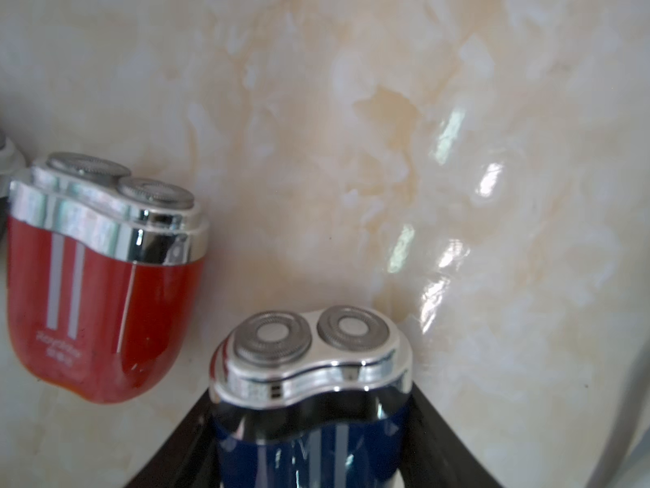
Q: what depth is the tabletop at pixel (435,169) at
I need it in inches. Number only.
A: 3.6
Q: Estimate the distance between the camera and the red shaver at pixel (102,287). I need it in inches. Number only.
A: 2.9
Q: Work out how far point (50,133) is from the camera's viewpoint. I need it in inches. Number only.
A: 3.8
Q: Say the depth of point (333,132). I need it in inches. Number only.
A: 3.6
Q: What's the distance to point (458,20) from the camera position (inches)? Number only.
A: 3.2
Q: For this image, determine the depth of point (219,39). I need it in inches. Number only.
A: 3.4
